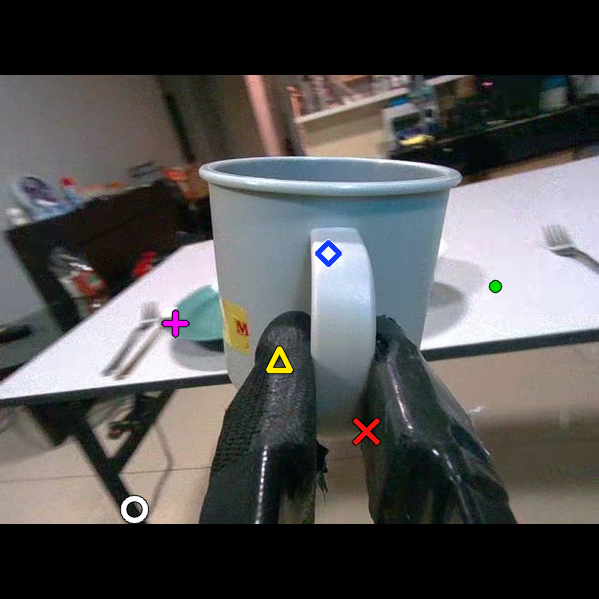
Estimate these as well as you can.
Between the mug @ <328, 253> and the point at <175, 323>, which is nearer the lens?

the mug @ <328, 253>

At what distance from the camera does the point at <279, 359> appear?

7.1cm

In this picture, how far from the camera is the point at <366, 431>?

7.3cm

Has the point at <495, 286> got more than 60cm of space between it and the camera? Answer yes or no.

no

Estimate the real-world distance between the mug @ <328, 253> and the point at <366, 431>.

3.6cm

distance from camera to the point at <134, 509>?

79.6cm

